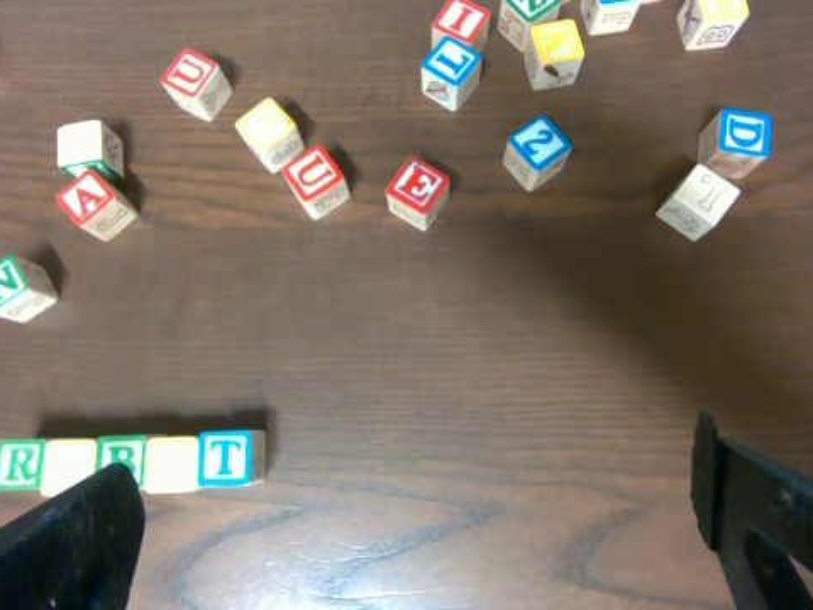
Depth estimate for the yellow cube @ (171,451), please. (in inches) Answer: 12.2
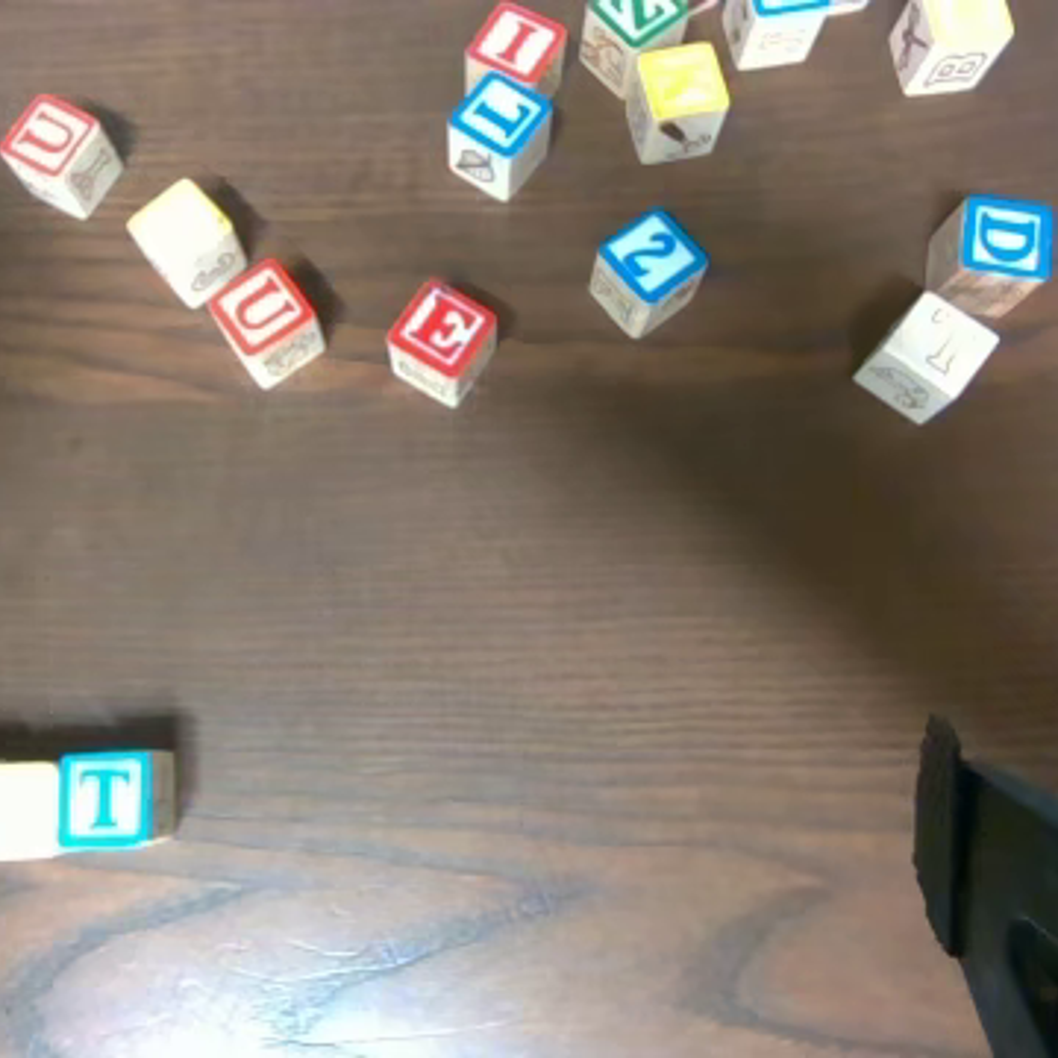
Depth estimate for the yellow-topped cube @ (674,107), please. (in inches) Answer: 14.2
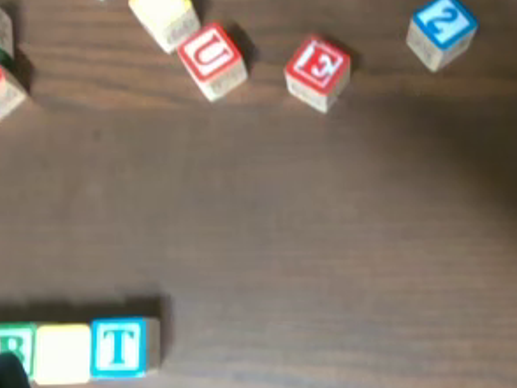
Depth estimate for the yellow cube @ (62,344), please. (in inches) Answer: 12.1
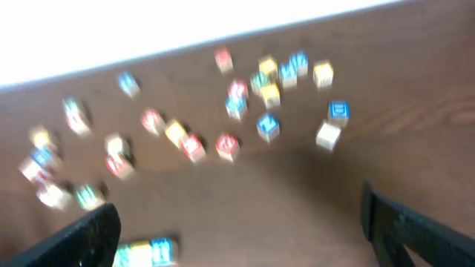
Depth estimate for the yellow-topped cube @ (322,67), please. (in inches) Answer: 19.0
